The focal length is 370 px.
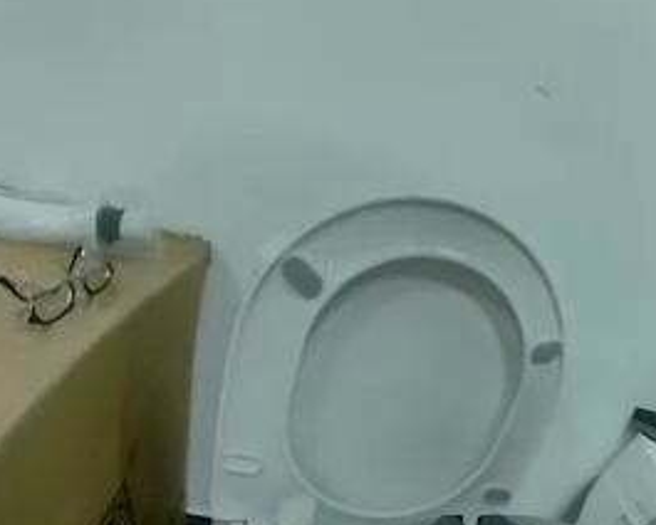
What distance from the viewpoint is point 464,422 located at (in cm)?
37.0

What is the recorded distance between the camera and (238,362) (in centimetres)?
34.7

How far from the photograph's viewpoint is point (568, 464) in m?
0.656

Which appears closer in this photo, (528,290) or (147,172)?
(528,290)

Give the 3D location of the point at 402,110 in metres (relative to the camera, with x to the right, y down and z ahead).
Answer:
(0.095, -0.218, 0.523)

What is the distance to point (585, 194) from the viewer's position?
53.0cm

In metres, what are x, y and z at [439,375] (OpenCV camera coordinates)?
(0.113, 0.117, 0.367)

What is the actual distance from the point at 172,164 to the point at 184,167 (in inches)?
0.73

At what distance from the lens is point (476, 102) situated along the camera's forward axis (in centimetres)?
51.3

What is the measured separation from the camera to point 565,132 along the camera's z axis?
1.676 feet

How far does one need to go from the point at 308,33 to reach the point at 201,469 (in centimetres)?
73.4

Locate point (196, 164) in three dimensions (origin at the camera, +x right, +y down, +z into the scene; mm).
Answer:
(-185, -137, 550)

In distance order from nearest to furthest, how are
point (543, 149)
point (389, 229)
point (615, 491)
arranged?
point (389, 229), point (543, 149), point (615, 491)

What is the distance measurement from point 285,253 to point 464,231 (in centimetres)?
16.2

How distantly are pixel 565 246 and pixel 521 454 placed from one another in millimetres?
373

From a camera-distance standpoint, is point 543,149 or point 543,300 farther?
point 543,149

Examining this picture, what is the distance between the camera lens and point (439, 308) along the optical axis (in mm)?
357

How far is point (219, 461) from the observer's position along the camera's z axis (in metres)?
0.356

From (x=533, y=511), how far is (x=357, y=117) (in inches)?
37.15

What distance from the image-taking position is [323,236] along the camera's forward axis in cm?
33.8

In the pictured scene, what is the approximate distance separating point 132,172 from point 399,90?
389 millimetres

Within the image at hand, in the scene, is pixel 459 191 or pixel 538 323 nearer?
pixel 538 323

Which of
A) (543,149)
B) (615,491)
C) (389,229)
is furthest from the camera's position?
(615,491)
